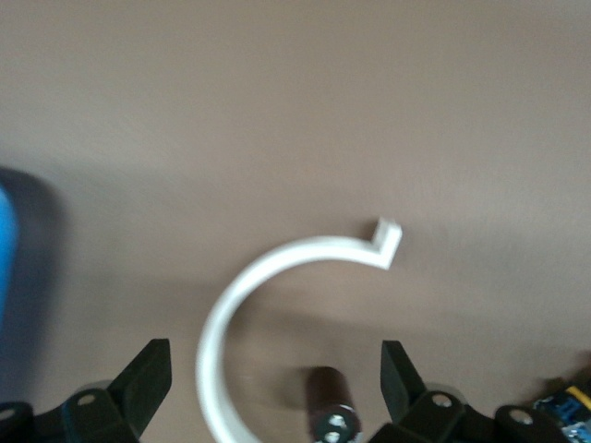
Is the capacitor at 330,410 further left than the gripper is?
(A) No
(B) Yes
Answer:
(A) No
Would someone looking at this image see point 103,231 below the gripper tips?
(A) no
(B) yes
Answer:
(A) no
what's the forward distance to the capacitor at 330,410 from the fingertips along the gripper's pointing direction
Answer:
0.020 metres
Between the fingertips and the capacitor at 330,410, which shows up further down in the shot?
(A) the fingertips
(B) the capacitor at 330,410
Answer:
(B) the capacitor at 330,410
